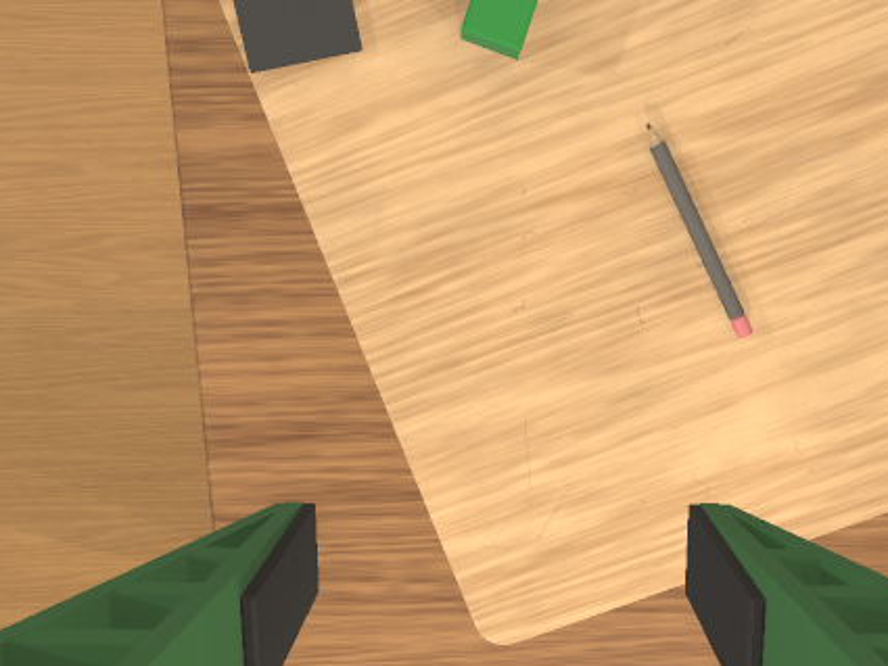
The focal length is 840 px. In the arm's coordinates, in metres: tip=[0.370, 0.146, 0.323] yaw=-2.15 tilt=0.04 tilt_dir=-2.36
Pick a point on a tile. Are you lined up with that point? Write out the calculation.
Tile: at (295, 32)
Where the gripper would land: (482, 344)
Gap right in the picture: about -0.074 m
Gap up in the picture: about 0.130 m
Picture right, in the arm's axes = (cos(yaw), sin(yaw)) = (cos(-2.15), sin(-2.15)) = (-0.547, -0.837)
Picture up, in the arm's axes = (-sin(yaw), cos(yaw)) = (0.837, -0.547)
Move = gap right * picture right + gap up * picture up = -0.074 * (-0.547, -0.837) + 0.130 * (0.837, -0.547) = (0.149, -0.009) m
Goal = tip + move = (0.370, 0.146) + (0.149, -0.009) = (0.519, 0.137) m
Length of the move = sqrt(0.149^2 + (-0.009)^2) = 0.149 m
Lined up (within 0.02 m)? 0.149 >= 0.02, so no
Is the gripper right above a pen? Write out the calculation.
Pen: at (698, 234)
Where the gripper would land: (482, 344)
Gap right in the picture: about 0.093 m
Gap up in the picture: about 0.046 m
Picture right, in the arm's axes = (cos(yaw), sin(yaw)) = (cos(-2.15), sin(-2.15)) = (-0.547, -0.837)
Picture up, in the arm's axes = (-sin(yaw), cos(yaw)) = (0.837, -0.547)
Move = gap right * picture right + gap up * picture up = 0.093 * (-0.547, -0.837) + 0.046 * (0.837, -0.547) = (-0.012, -0.103) m
Goal = tip + move = (0.370, 0.146) + (-0.012, -0.103) = (0.358, 0.043) m
Length of the move = sqrt((-0.012)^2 + (-0.103)^2) = 0.104 m
Lined up (within 0.02 m)? 0.104 >= 0.02, so no
